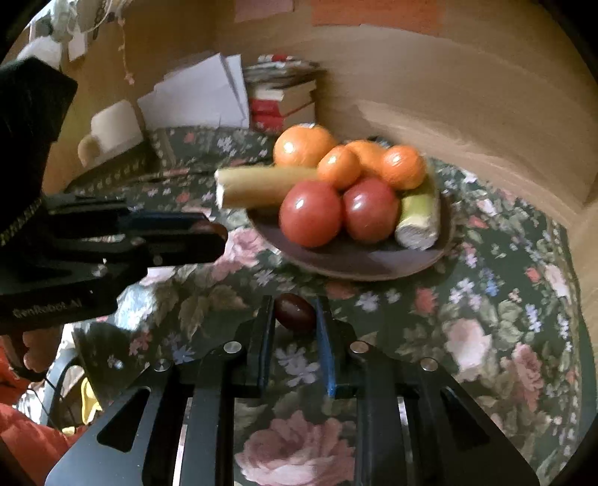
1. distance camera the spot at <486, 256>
Roughly 15.9 cm.
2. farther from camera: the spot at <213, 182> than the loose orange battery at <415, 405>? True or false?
I can't answer that: there isn't a loose orange battery in the photo.
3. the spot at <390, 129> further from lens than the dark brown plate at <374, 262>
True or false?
true
